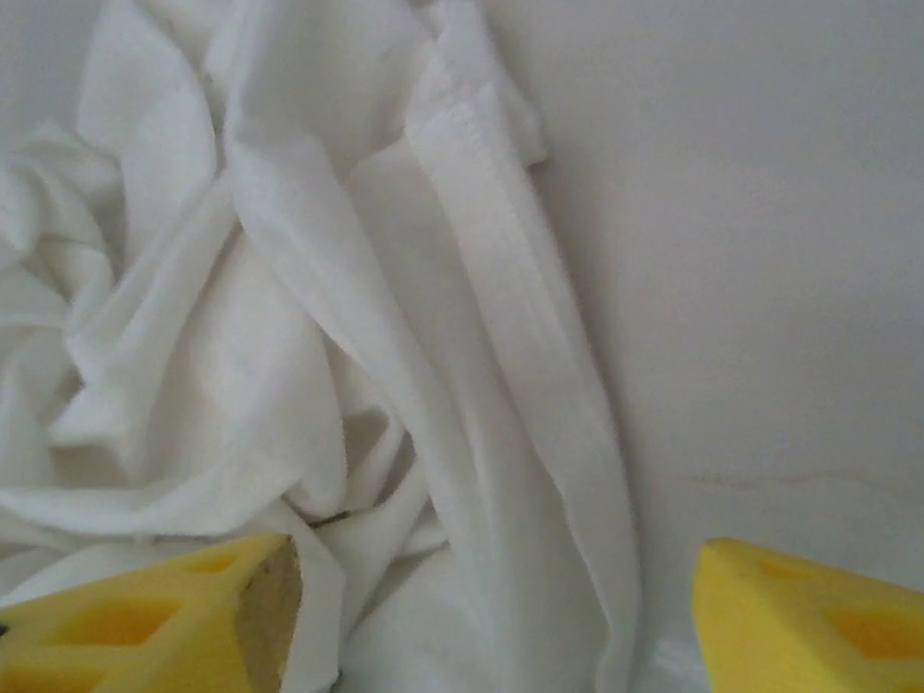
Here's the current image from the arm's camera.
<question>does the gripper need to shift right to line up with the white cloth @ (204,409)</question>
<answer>No</answer>
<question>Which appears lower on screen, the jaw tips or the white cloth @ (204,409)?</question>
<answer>The jaw tips are lower in the photo.</answer>
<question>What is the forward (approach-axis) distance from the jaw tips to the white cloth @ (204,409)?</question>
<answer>About 7.4 centimeters, forward only.</answer>
